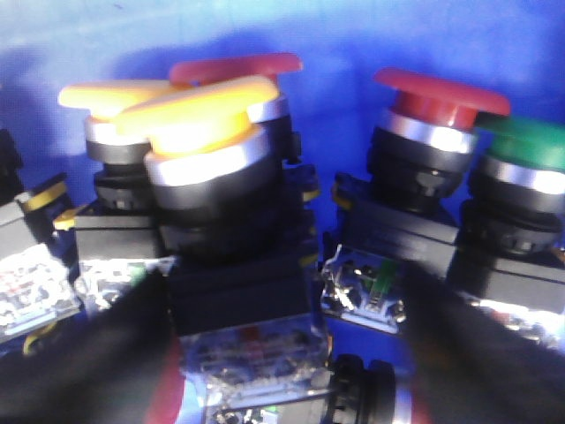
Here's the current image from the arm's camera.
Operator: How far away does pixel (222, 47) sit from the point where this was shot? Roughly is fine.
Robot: 15 cm
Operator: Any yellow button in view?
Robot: yep
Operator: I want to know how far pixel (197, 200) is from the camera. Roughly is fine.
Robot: 10 cm
